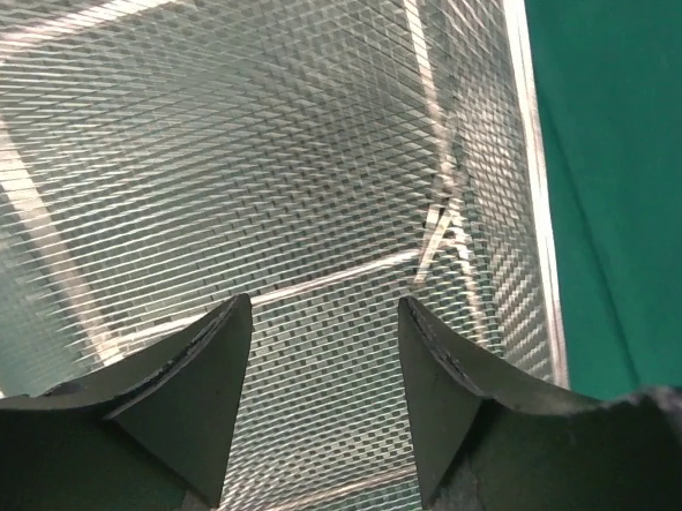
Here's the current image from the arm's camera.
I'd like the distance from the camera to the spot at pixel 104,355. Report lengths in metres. It's 0.258 metres away.
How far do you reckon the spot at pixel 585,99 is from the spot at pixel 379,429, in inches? Somewhere around 8.9 inches.
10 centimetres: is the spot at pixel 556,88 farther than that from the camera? Yep
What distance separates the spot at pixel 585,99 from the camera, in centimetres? Depth: 23.7 centimetres.
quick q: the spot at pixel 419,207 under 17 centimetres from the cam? Nope
